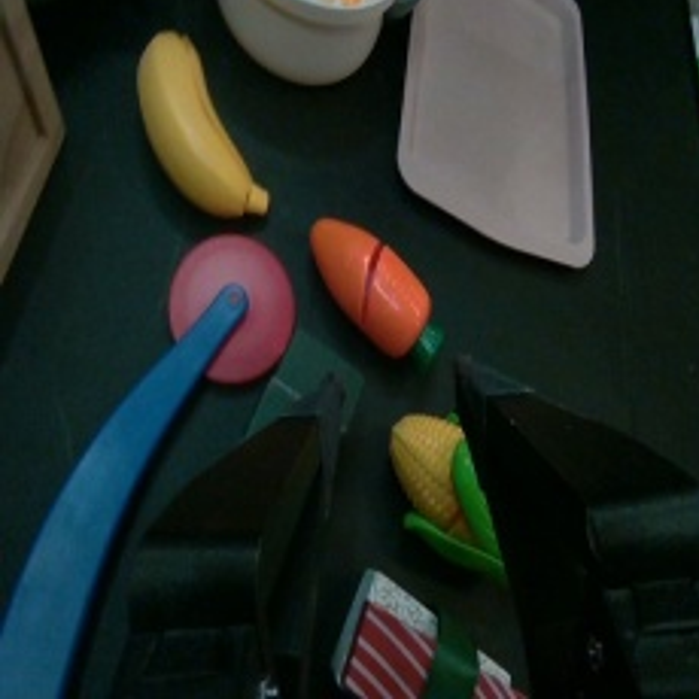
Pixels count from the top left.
If the banana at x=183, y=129 is pushed straight away from the corn cob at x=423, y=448, which way does the banana slide in the image, left or right?
Answer: Left
A hand reaching in from which edge of the photo is more likely to knock the pink tray at x=496, y=113, right or left?
Answer: Right
Would a left-to-right scan of this photo reach the banana before the corn cob?
Answer: Yes
Seen through the front of a slide of this image, which side holds the pink tray at x=496, y=113, left or right?
Answer: Right
If the picture loses rows of pixels from its bottom, does the corn cob outlast the banana?
Answer: No
